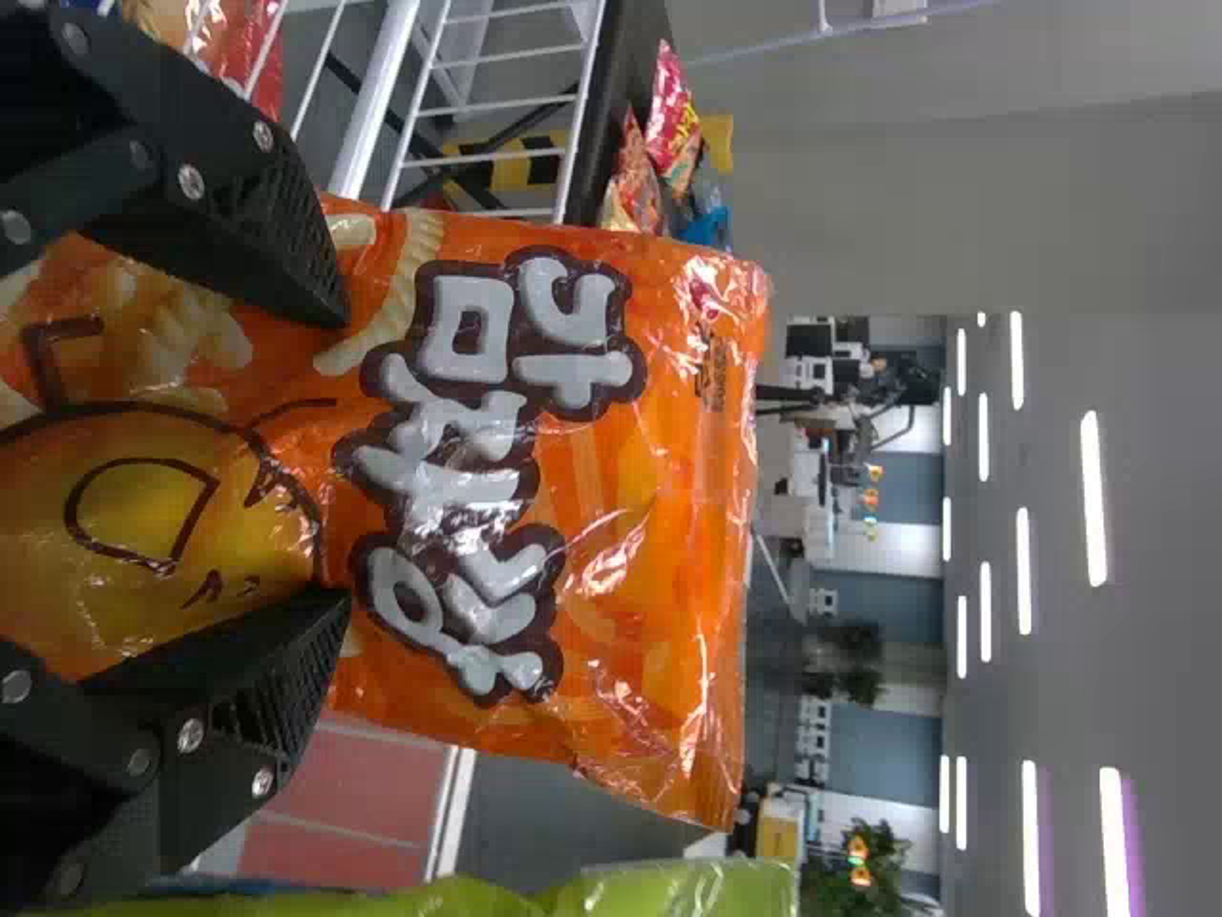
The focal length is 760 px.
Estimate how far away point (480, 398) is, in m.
0.164
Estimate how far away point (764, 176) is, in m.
1.873
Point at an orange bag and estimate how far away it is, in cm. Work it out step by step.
Pixel: (632, 514)
Edges: (350, 715), (412, 209)
Apparent size = sqrt((412 - 350)**2 + (715 - 209)**2) = 510 px
Real size ~ 11.9 cm
Distance from the camera = focal length * real size / apparent size = 760 * 11.9 / 510 = 17.7 cm
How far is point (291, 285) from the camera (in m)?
0.141
